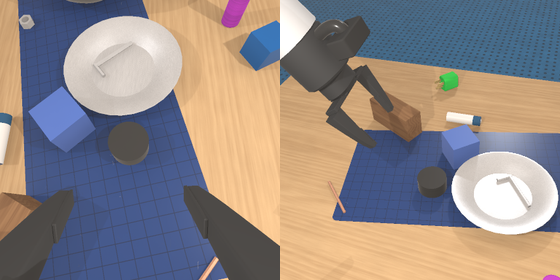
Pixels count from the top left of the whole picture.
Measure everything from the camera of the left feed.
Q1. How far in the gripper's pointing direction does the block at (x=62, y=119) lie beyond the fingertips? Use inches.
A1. 4.5 inches

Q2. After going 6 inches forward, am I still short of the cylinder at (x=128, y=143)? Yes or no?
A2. no

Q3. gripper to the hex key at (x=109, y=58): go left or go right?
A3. left

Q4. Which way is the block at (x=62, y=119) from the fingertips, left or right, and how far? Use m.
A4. 0.069 metres left

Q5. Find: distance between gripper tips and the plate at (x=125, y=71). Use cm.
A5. 20.8 centimetres

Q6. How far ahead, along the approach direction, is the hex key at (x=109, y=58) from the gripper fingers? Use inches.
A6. 7.9 inches

